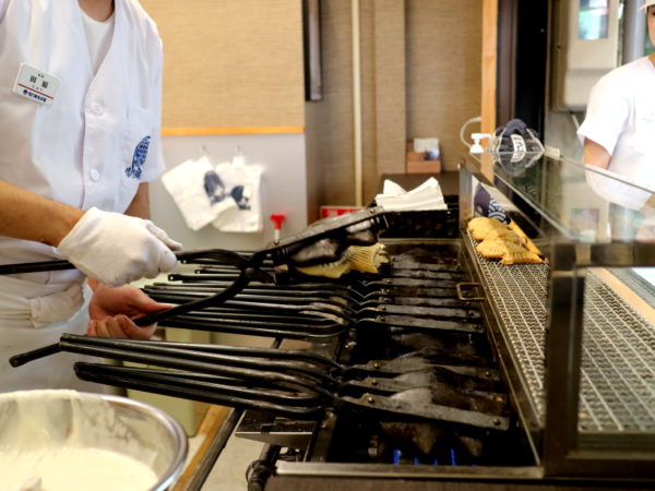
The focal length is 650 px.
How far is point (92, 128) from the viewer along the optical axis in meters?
1.39

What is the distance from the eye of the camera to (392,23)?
12.2 feet

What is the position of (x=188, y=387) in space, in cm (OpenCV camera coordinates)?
(-20, 20, 91)

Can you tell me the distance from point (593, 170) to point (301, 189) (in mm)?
2173

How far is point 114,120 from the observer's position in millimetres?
1439

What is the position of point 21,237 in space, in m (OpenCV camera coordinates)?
(-0.54, -0.01, 1.14)

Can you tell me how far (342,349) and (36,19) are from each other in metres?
0.88

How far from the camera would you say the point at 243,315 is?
1.18 meters

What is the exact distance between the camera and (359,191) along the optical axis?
4.03 m

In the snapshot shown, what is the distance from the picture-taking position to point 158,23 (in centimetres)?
330

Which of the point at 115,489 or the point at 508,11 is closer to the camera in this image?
the point at 115,489

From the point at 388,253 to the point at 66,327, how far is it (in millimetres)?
779

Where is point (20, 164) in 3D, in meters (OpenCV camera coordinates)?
(-0.62, -0.16, 1.29)

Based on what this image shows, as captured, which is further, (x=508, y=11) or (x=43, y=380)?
(x=508, y=11)

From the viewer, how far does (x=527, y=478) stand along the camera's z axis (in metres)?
0.71

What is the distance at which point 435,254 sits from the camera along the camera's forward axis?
1.72 m

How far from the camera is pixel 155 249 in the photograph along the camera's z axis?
112 centimetres

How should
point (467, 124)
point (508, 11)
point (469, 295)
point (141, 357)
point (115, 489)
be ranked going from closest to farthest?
point (115, 489) → point (141, 357) → point (469, 295) → point (508, 11) → point (467, 124)

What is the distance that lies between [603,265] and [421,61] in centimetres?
340

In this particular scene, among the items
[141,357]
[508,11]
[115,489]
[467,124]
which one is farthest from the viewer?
[467,124]

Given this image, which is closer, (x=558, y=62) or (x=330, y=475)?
(x=330, y=475)

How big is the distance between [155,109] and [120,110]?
0.80 feet

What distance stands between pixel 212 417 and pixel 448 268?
7.42 feet
